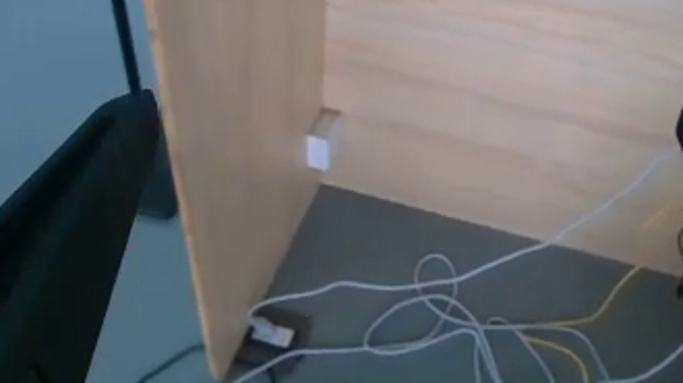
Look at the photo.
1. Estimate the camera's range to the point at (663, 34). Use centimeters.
Roughly 95.7 cm from the viewpoint.
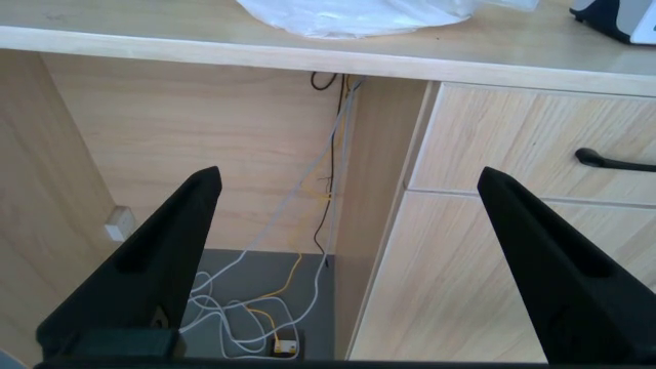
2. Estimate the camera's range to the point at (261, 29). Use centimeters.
Roughly 28.2 cm from the viewpoint.
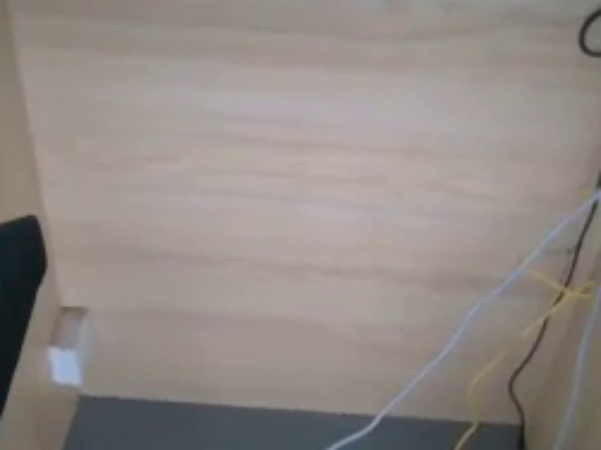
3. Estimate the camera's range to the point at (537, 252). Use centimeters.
Roughly 102.9 cm from the viewpoint.
